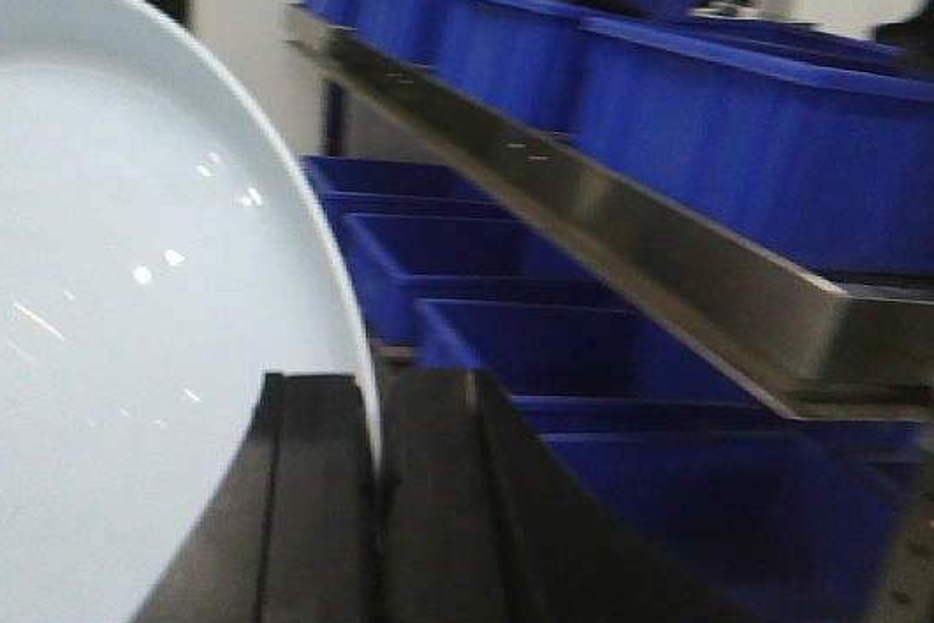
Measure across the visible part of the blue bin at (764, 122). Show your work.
True size ~ 15.2 cm
Opposite edges: (742, 233), (777, 59)
Size in the image = sqrt((777 - 742)**2 + (233 - 59)**2) = 177 px
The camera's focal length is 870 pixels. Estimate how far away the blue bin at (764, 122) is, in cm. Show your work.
Distance from the camera = focal length * true size / size in the image = 870 * 15.2 / 177 = 74.7 cm
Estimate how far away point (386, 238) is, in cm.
189.4
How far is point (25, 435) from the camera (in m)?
0.169
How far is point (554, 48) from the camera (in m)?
1.113
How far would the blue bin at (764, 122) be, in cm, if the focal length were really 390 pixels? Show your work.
Distance from the camera = focal length * true size / size in the image = 390 * 15.2 / 177 = 33.5 cm
